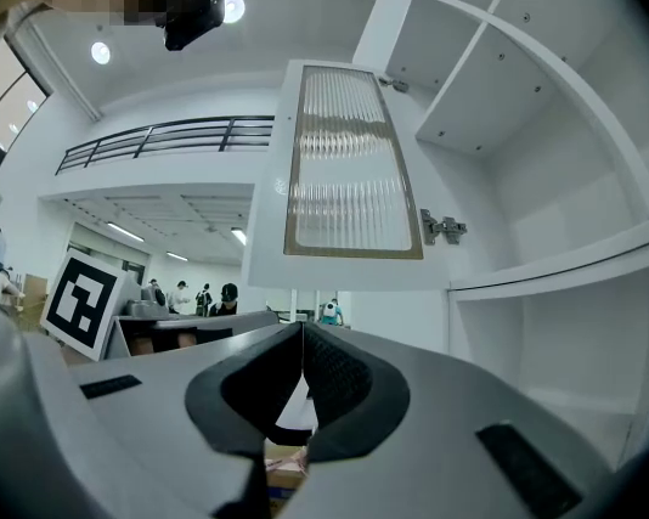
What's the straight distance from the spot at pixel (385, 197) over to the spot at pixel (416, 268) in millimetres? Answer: 121 mm.
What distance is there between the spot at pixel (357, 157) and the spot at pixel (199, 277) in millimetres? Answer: 5892 mm.
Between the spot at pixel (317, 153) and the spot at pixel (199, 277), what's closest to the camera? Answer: The spot at pixel (317, 153).
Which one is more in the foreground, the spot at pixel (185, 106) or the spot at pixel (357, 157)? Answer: The spot at pixel (357, 157).
